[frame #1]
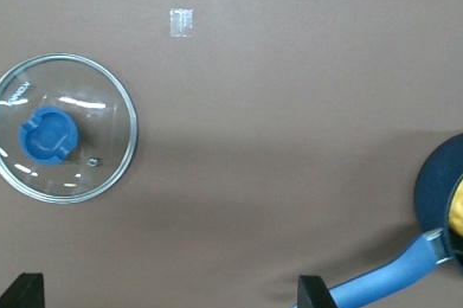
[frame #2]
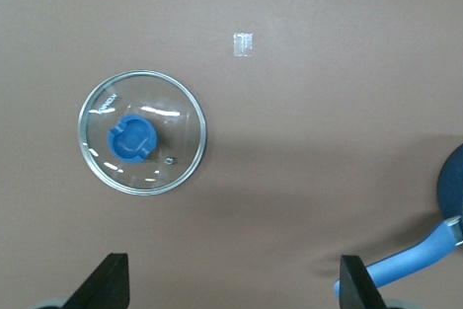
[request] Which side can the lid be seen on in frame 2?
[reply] Left
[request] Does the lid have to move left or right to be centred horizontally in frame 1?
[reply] Right
